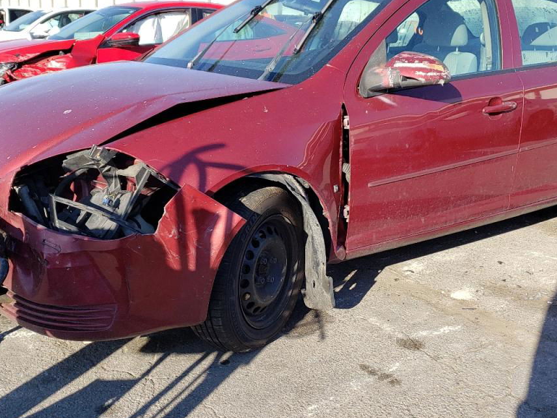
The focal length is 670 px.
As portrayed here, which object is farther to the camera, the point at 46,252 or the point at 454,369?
the point at 454,369

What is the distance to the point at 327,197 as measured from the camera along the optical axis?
133 inches

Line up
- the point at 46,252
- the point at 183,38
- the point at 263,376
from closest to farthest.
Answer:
the point at 46,252 < the point at 263,376 < the point at 183,38

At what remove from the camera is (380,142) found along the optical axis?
3.53 metres

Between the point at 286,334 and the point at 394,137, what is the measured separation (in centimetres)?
119

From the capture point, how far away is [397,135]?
360 centimetres

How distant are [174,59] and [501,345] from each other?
2.50m

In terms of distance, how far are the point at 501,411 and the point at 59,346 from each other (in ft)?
6.84

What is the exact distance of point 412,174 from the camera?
3.74 metres

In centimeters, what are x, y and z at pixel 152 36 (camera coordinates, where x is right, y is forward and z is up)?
(-171, 902, 234)

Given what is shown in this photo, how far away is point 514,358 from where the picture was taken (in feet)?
11.1

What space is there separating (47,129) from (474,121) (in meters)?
2.40

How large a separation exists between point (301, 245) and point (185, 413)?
1061mm

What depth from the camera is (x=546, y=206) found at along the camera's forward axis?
15.8ft

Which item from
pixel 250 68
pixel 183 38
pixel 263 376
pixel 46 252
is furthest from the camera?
pixel 183 38

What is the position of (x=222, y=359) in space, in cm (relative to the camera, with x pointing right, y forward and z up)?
(-27, 325, -73)

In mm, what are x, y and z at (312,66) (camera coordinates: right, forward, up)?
(176, 3511, 747)

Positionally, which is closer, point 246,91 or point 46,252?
point 46,252

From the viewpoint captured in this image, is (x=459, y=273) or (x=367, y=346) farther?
(x=459, y=273)

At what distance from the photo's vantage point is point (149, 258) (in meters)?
2.74

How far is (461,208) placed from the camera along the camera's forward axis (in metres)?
4.14

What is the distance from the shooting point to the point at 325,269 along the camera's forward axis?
3379mm

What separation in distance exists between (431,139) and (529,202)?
1305 millimetres
